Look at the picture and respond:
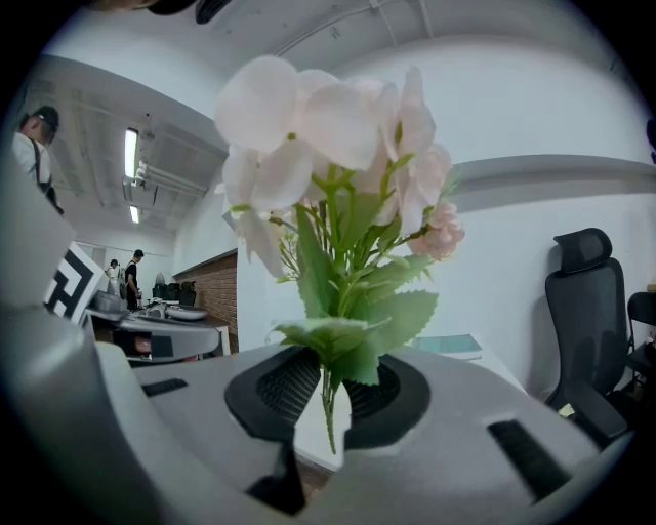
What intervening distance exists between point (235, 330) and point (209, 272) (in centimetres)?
107.4

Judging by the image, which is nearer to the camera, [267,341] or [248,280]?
[267,341]

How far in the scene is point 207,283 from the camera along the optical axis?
1.93 metres

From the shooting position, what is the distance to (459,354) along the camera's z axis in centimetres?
38.6

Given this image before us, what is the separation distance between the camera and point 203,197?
7.760 feet

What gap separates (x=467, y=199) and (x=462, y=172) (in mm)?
122

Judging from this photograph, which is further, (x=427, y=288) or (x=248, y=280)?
(x=248, y=280)

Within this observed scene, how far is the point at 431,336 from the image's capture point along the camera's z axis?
0.57m

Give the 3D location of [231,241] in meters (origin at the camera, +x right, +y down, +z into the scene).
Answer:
(-0.946, -0.175, 1.342)

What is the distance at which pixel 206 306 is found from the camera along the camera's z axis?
1914 millimetres

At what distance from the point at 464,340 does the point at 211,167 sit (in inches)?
149.37

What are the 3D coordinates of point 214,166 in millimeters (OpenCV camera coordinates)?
(-2087, -1698, 2186)

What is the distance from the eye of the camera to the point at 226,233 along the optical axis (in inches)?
56.98

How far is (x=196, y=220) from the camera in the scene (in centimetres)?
239.7

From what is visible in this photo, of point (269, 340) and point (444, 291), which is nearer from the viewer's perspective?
point (444, 291)

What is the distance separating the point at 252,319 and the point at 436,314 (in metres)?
1.03

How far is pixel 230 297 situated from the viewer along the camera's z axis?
4.907 feet
